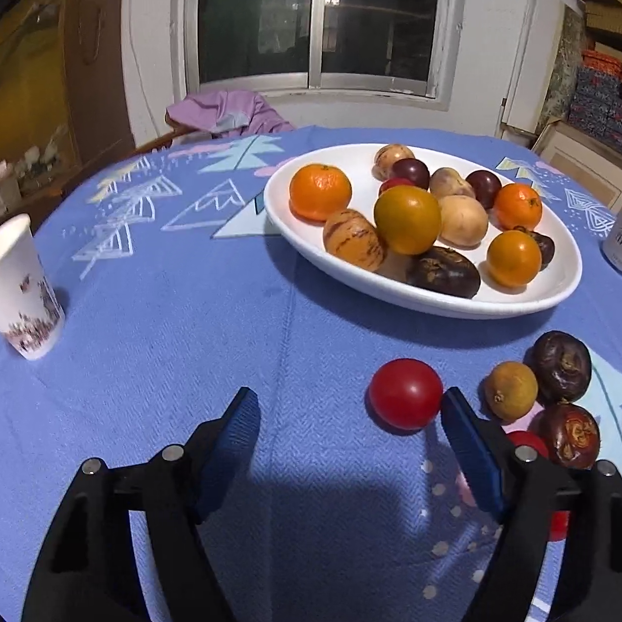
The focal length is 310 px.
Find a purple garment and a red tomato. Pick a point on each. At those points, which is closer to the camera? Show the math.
Purple garment: at (238, 112), depth ≈ 75.0 cm
Red tomato: at (406, 390), depth ≈ 11.5 cm
Comparison: 11.5 < 75.0
Closer: red tomato
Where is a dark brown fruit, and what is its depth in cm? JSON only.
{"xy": [560, 361], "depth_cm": 13.4}
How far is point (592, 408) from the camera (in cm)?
13.6
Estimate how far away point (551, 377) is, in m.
0.131
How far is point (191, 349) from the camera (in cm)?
15.1
